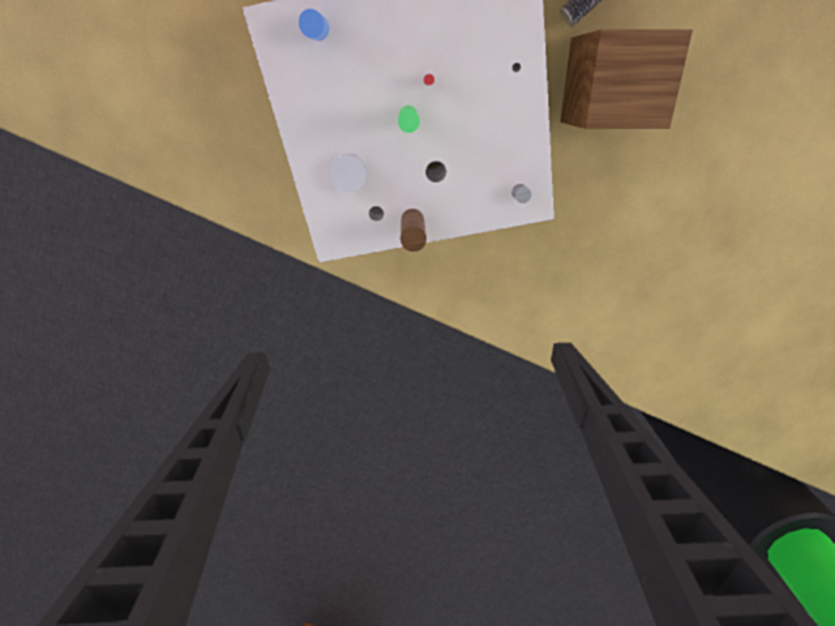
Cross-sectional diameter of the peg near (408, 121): 1.0 cm
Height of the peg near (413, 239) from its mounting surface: 3.6 cm
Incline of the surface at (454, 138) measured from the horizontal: 0°
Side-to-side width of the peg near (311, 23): 1.1 cm
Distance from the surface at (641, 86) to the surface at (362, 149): 14.5 cm
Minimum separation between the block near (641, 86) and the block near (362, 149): 1.8 cm
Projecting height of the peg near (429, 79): 1.3 cm
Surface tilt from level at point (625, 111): 0°
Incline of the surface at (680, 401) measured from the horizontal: 0°
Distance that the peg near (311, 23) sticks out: 1.5 cm
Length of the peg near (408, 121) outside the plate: 4.1 cm
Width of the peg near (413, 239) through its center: 1.3 cm
